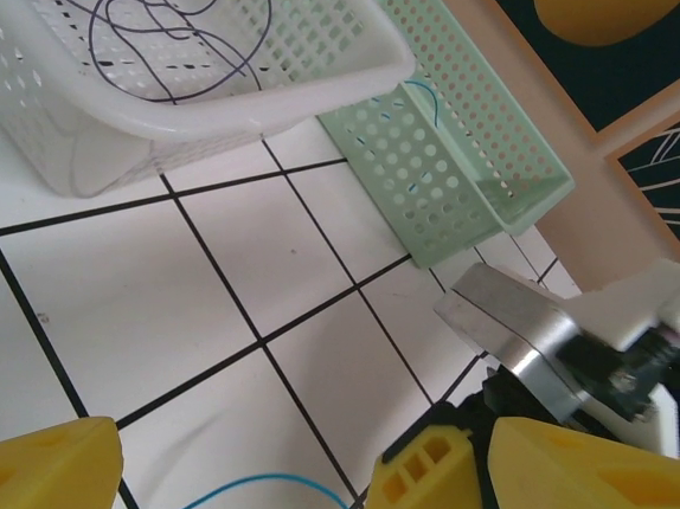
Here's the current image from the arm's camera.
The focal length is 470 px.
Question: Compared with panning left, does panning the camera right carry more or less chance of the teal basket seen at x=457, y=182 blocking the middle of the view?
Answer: more

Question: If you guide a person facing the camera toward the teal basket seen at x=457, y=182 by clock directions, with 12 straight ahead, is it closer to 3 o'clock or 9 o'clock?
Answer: 9 o'clock

